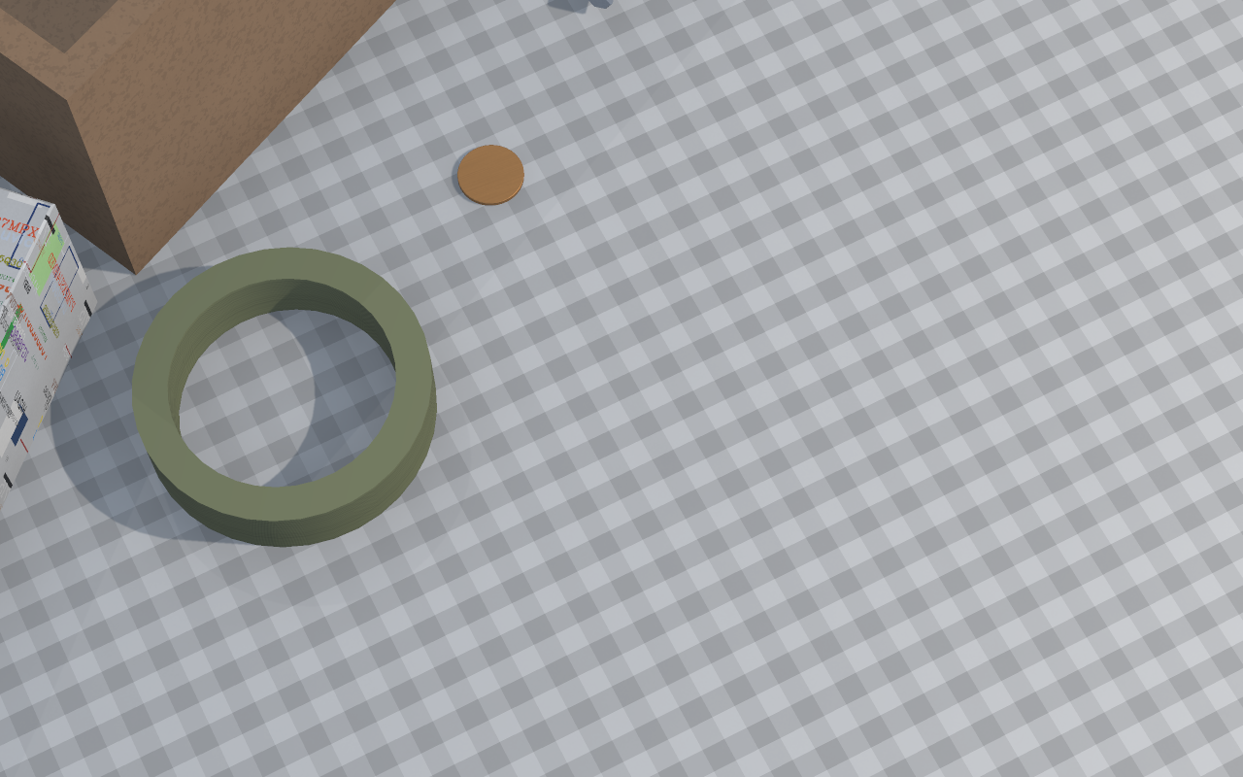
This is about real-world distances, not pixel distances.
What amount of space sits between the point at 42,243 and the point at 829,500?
0.272 metres

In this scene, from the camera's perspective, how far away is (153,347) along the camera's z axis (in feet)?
2.855

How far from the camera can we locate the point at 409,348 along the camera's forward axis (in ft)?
2.852

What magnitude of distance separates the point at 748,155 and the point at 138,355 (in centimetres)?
22.6

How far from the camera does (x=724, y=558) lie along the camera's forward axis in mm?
863

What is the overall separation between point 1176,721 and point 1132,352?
0.131 m

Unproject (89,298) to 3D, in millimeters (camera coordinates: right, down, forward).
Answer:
(-183, -31, 894)

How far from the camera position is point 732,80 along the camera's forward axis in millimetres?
938

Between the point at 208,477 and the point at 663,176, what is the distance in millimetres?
196

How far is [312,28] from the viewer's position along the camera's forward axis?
2.984 feet

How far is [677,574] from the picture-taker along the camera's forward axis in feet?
2.826

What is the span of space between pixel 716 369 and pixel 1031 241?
0.121 m

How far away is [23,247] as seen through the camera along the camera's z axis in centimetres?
83.0

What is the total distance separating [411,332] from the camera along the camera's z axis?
2.859ft

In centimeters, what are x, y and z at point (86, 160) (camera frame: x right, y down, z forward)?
(-17.2, -7.3, 83.6)

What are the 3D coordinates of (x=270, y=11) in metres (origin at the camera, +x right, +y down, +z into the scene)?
(-0.118, -0.127, 0.876)

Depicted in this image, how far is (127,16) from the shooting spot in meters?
0.811

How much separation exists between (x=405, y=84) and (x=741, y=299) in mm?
148
